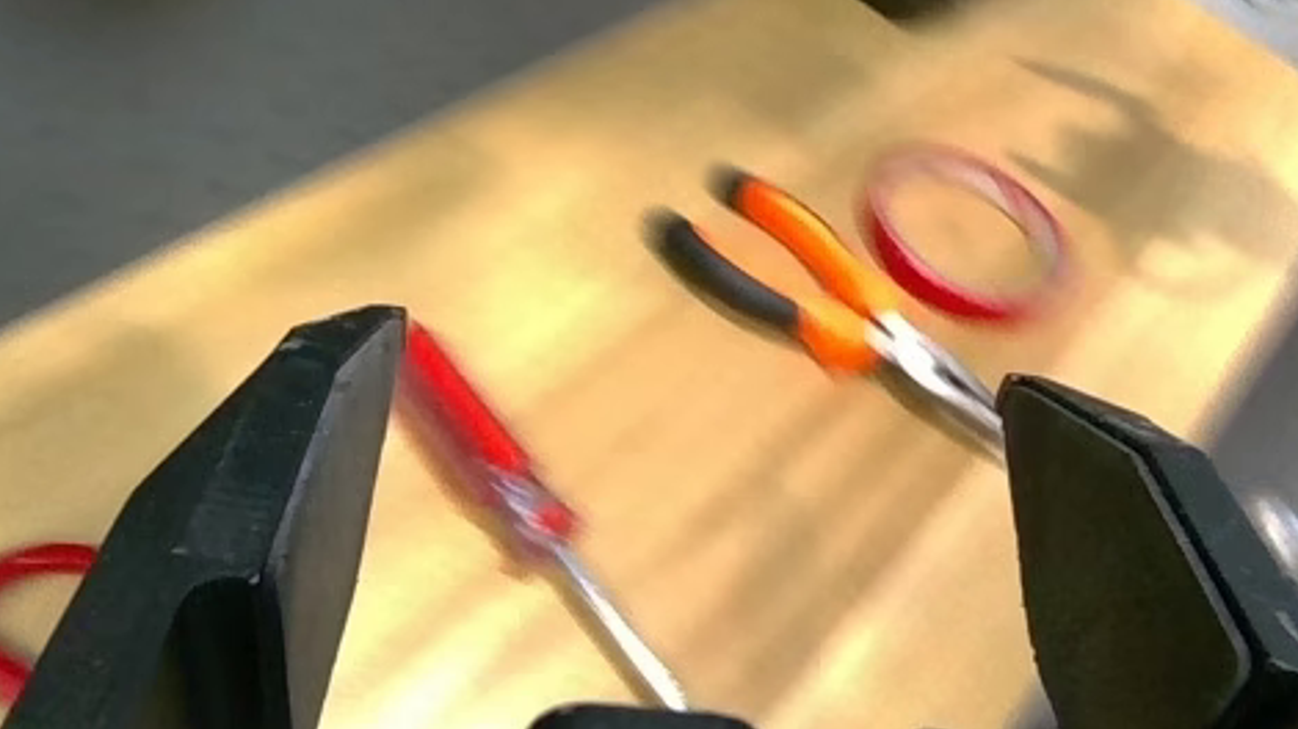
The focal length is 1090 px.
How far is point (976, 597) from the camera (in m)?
0.334
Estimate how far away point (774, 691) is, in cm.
30.6
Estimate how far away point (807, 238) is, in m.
0.407
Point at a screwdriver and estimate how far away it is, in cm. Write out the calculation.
Position in the image: (462, 432)
Opposite edges: (507, 548), (563, 503)
Apparent span = sqrt((563 - 507)**2 + (548 - 503)**2) = 72 px
Real span ~ 2.0 cm
Distance from the camera = focal length * real span / apparent span = 1090 * 2.0 / 72 = 30.3 cm
